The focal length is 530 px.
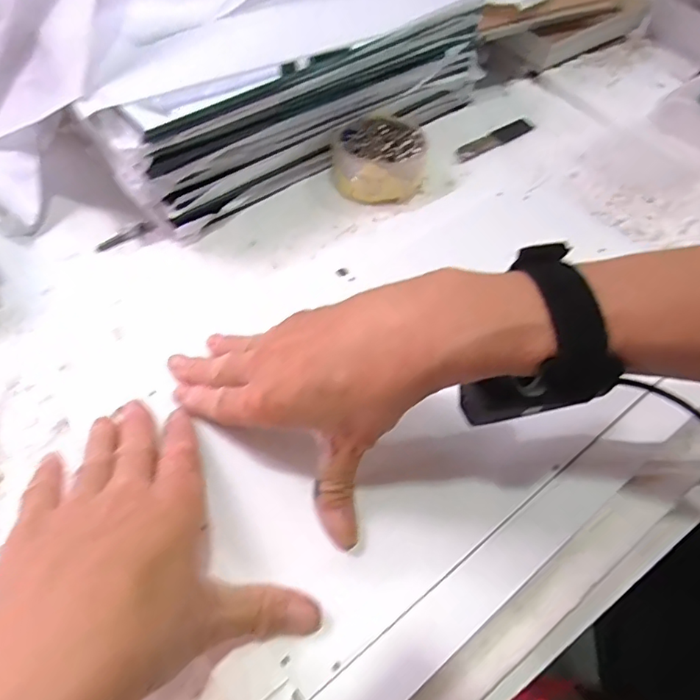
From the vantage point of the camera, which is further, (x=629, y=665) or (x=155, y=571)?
(x=629, y=665)

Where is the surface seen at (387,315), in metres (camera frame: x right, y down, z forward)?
(0.017, -0.015, 0.236)

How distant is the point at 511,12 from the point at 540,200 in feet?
0.859

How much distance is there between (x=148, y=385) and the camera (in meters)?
0.349

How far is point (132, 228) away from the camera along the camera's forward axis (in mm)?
472

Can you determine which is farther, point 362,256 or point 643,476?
point 362,256

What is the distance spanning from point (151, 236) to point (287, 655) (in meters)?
0.366

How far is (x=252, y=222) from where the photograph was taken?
0.476 m

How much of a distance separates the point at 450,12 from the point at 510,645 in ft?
1.700

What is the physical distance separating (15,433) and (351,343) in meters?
0.243

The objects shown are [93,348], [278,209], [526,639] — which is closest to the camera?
[526,639]

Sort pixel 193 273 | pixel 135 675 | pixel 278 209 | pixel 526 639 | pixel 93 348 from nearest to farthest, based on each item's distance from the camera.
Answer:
1. pixel 135 675
2. pixel 526 639
3. pixel 93 348
4. pixel 193 273
5. pixel 278 209

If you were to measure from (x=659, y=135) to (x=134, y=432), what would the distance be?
0.602m

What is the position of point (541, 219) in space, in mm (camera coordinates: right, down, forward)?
(165, -113, 460)

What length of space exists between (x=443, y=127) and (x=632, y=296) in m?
0.393

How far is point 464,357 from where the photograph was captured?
0.726 feet

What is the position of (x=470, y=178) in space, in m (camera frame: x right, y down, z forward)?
(0.114, -0.163, 0.506)

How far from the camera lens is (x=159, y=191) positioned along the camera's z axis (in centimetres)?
42.0

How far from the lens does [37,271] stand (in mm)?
445

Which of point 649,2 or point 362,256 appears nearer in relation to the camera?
point 362,256

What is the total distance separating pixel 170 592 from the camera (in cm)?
20.9

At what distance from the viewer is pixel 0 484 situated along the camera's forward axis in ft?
1.054

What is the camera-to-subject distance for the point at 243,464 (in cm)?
31.7
